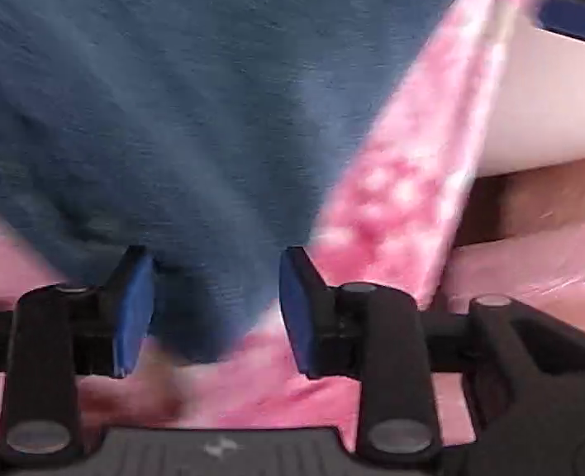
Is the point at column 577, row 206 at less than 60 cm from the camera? no
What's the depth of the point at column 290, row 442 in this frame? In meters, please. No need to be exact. 0.07 m
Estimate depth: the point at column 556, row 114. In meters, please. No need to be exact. 0.86 m
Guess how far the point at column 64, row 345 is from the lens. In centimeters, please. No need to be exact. 9 cm
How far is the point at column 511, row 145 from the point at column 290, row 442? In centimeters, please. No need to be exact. 99 cm
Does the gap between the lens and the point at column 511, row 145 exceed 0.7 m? yes
